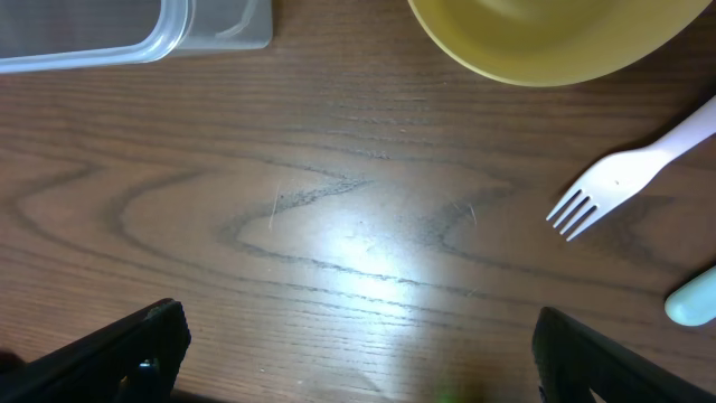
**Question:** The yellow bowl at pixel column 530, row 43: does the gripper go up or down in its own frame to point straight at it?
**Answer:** up

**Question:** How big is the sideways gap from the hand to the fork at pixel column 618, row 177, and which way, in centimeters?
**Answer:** right by 13.5

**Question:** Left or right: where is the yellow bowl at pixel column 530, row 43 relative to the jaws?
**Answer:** right

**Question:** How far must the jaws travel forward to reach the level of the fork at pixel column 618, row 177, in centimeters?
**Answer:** 10.2

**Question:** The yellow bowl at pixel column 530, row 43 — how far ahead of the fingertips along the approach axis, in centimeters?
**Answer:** 12.0

